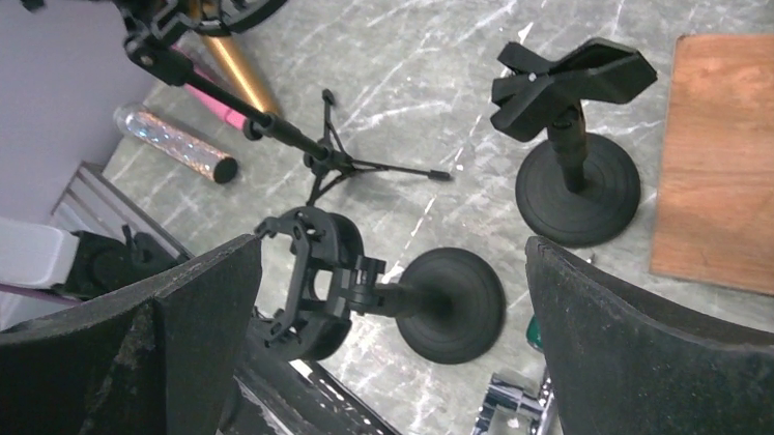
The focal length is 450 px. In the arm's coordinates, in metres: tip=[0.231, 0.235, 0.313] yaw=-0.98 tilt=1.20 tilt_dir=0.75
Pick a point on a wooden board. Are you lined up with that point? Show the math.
Wooden board: at (727, 240)
Where the gripper would land, going straight down: (529, 294)
Offset right in the image ≈ 0.161 m
Offset up in the image ≈ 0.037 m
Image right, in the arm's axes = (cos(yaw), sin(yaw)) = (cos(-0.98), sin(-0.98)) = (0.557, -0.830)
Image up, in the arm's axes = (-sin(yaw), cos(yaw)) = (0.830, 0.557)
Move = offset right · image right + offset up · image up = 0.161 · (0.557, -0.830) + 0.037 · (0.830, 0.557) = (0.120, -0.113) m
Goal = tip + move = (0.231, 0.235) + (0.120, -0.113) = (0.351, 0.122) m
Distance to move = √(0.120² + (-0.113)²) = 0.165 m
Lined up (within 0.02 m)? 0.165 ≥ 0.02, so no
